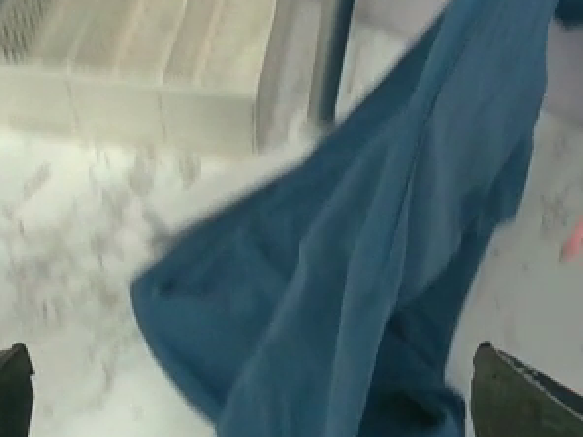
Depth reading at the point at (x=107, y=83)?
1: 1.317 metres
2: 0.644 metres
2

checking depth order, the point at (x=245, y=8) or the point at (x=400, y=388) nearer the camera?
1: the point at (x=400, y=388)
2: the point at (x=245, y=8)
1

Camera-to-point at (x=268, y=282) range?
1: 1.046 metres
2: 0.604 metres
2

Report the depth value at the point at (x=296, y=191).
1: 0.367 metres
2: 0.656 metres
2

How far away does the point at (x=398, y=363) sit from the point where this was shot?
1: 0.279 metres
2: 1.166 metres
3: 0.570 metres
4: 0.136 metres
3

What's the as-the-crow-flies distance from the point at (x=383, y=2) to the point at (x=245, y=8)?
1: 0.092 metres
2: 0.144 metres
2

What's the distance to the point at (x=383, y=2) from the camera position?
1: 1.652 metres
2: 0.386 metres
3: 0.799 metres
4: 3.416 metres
3

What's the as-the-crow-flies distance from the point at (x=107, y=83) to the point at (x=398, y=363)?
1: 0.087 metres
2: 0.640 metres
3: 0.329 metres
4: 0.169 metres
3

